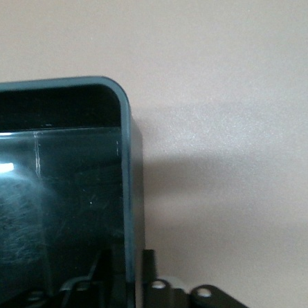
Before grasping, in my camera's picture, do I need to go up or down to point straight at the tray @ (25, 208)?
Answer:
up
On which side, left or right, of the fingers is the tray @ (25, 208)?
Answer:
left
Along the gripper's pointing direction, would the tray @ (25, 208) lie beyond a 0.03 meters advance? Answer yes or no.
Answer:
Yes
